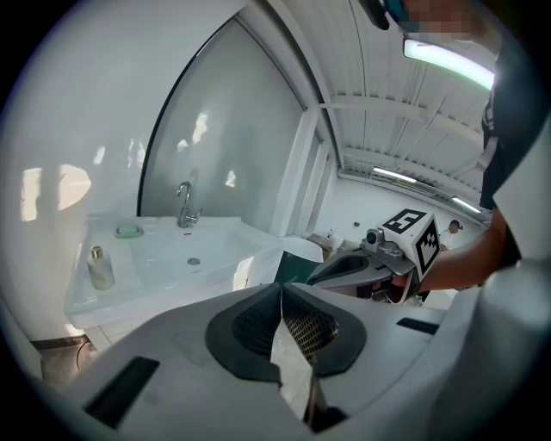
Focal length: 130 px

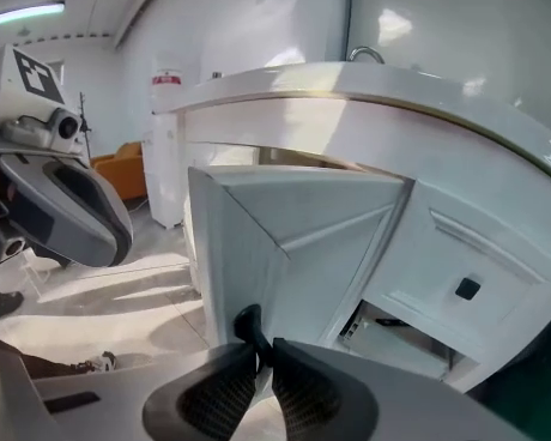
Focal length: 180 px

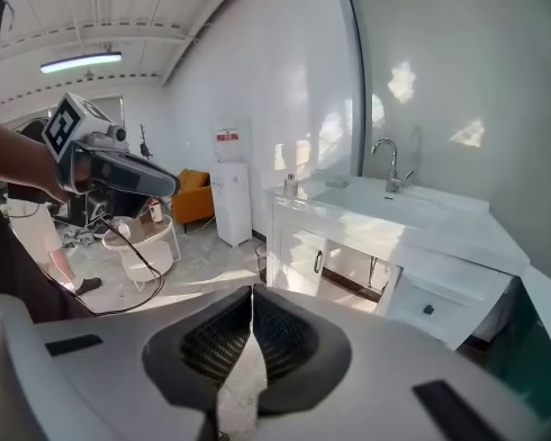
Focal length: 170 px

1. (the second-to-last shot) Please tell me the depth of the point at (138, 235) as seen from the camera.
1.16 metres.
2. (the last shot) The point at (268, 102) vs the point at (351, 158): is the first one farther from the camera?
Yes
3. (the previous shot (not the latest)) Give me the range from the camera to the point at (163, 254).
Roughly 1.02 metres from the viewpoint.
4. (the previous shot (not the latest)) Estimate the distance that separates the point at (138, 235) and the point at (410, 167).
Straight line: 1.54 metres.
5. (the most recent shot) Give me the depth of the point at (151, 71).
It's about 2.16 metres away.
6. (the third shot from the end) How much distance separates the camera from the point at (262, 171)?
1.32 metres or so.
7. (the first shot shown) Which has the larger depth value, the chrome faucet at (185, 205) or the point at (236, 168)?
The point at (236, 168), by depth.
